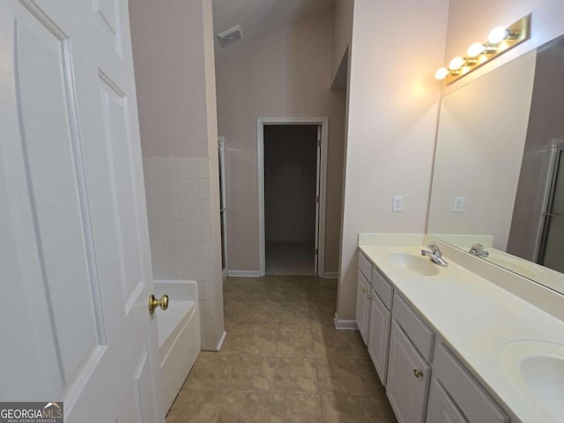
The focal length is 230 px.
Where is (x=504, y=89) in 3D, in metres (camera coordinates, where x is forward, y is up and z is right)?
(1.32, 0.70, 1.27)

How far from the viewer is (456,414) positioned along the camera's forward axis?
2.66ft

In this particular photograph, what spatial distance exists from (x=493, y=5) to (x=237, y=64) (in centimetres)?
239

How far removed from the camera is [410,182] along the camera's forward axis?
1.93 m

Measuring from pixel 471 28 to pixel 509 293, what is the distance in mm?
1666

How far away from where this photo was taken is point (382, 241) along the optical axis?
1989 millimetres

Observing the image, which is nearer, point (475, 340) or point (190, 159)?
point (475, 340)

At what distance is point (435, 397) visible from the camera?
94 cm

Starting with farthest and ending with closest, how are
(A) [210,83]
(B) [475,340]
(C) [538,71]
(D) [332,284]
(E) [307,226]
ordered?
(E) [307,226] > (D) [332,284] > (A) [210,83] > (C) [538,71] > (B) [475,340]

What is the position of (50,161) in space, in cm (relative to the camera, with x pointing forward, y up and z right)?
(38, 8, -38)

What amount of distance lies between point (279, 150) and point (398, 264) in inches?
136

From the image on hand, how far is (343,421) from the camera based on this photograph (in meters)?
1.36

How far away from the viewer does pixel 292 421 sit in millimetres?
1355

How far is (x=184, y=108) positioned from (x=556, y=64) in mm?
2026

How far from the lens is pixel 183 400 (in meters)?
1.48

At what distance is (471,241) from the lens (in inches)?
60.6

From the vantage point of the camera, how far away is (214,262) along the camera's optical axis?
72.6 inches

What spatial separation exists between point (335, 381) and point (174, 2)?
2806mm

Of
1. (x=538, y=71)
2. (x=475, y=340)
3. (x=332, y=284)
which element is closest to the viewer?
(x=475, y=340)

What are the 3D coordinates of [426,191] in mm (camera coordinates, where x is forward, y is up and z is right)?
(1927, 165, 1205)

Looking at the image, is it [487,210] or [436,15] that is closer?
[487,210]

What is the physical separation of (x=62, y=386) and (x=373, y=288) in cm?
165

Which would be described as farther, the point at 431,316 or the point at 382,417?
the point at 382,417
